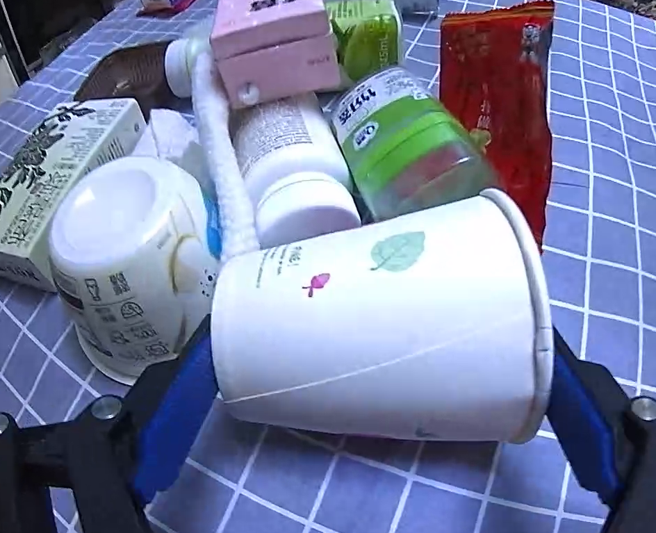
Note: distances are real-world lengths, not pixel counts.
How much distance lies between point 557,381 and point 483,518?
0.196 ft

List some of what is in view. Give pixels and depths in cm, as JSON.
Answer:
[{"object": "white paper cup", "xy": [387, 332], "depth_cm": 9.9}, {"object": "white bottle", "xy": [290, 165], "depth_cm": 15.4}, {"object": "pink strawberry milk carton", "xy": [276, 26], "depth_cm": 14.5}, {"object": "red wrapper", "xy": [502, 103], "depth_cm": 15.8}, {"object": "green-labelled bottle", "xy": [415, 151], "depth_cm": 14.4}, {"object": "white yogurt tub", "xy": [130, 256], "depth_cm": 12.6}]

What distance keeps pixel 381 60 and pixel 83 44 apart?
356 mm

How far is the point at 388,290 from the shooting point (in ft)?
0.332

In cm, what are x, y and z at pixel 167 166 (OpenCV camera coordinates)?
(-6.1, -3.6, 15.0)

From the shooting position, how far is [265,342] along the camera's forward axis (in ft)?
0.345

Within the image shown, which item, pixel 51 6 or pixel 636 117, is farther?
pixel 51 6

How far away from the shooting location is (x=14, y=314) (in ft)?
0.575

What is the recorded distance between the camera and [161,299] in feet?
0.439

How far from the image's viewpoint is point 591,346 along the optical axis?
141mm

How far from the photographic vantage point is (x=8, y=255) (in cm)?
16.2

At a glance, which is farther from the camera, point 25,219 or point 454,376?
point 25,219

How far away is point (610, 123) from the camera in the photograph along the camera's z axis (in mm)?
213

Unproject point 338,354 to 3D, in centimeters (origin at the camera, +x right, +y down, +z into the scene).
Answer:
(0.2, 2.1, 10.1)

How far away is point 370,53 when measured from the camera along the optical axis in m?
0.219

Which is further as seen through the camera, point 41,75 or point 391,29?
point 41,75

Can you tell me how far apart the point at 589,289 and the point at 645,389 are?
0.050 metres

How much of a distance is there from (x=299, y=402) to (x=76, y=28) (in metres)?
1.540
